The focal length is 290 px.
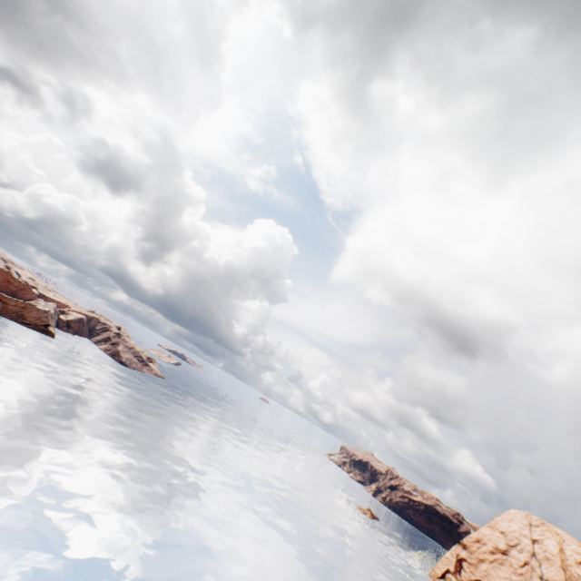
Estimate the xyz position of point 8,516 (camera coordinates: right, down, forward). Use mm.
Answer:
(-27942, 22453, 28797)

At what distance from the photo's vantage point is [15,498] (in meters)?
31.2

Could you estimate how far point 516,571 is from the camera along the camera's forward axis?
76062mm

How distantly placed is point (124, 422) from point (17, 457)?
99.3 ft

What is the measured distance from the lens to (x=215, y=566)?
3794 cm

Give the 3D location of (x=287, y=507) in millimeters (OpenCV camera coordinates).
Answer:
(-776, 52871, 70938)

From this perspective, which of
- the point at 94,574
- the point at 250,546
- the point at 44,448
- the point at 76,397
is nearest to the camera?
the point at 94,574

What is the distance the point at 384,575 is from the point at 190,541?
5065 cm

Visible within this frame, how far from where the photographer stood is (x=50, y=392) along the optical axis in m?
60.0

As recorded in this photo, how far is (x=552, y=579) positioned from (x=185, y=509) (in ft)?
299

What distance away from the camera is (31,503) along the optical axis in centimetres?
3177

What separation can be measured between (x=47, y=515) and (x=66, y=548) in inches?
194

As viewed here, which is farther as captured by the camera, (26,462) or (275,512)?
(275,512)

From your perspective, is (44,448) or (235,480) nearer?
(44,448)

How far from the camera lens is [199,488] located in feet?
182

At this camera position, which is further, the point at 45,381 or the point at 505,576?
the point at 505,576

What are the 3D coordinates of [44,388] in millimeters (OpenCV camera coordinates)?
(-50930, 20429, 60250)

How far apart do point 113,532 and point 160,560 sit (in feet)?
20.9

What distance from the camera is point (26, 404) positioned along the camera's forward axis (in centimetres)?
5062

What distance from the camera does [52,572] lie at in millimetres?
26062

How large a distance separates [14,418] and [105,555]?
28.4m

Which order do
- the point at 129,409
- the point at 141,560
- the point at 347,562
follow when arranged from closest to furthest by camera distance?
the point at 141,560 → the point at 347,562 → the point at 129,409

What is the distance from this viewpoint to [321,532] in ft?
222
